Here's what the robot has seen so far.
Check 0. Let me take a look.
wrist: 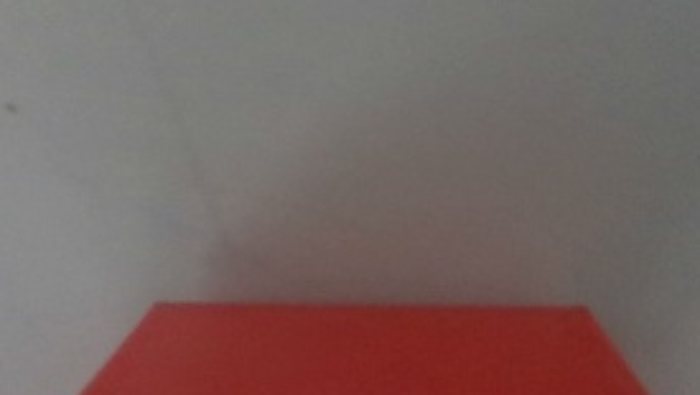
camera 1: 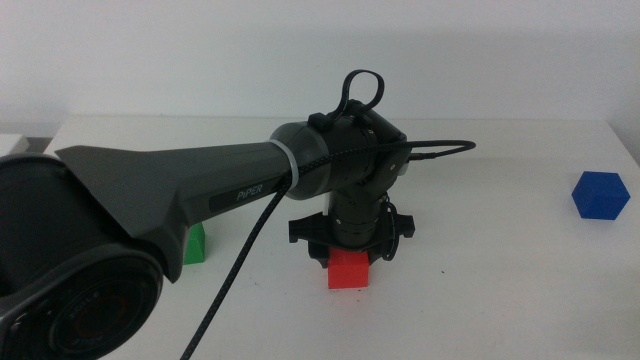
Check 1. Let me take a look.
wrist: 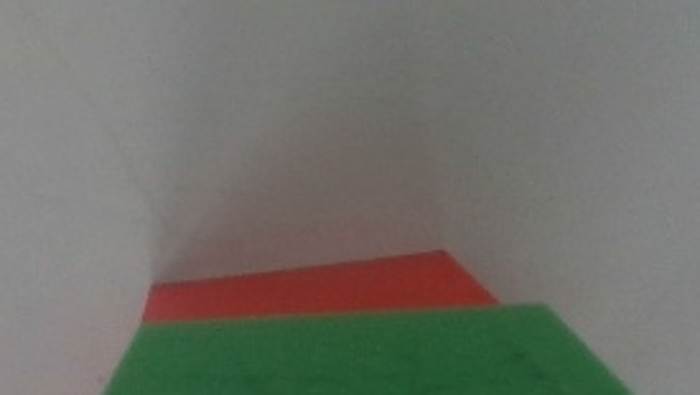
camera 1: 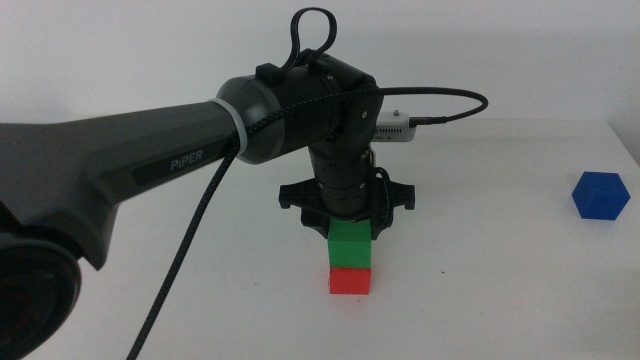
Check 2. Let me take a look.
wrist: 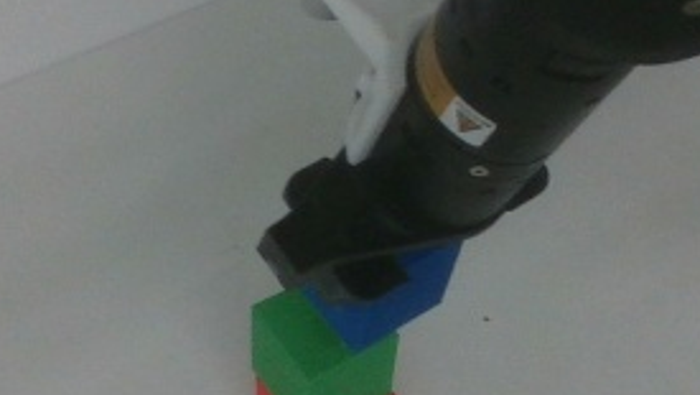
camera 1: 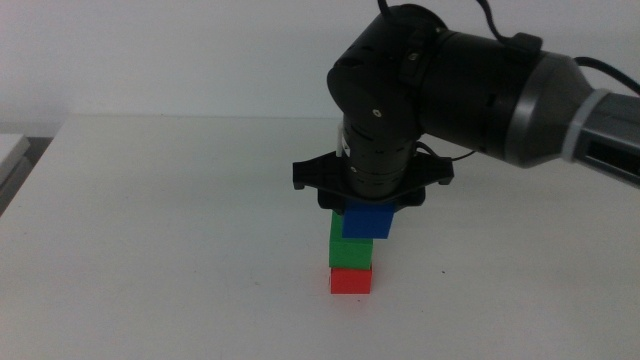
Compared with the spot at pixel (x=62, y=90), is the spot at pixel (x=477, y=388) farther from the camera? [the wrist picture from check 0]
no
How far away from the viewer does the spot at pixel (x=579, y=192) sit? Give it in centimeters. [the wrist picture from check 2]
I'd estimate 73.6 cm.
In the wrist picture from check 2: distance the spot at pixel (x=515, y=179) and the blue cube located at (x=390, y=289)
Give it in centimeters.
Straight line: 10.6 cm.
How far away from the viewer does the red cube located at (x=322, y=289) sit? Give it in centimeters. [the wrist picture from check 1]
The camera is 18.5 cm from the red cube located at (x=322, y=289).
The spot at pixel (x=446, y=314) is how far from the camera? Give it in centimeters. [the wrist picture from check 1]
About 15.8 cm.
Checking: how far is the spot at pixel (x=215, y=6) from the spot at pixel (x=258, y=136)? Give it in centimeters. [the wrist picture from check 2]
Estimated: 14.6 cm.
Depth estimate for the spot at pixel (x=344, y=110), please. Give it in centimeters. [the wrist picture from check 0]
I'd estimate 14.0 cm.
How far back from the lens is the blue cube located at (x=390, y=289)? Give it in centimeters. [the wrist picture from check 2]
That's 45.1 cm.
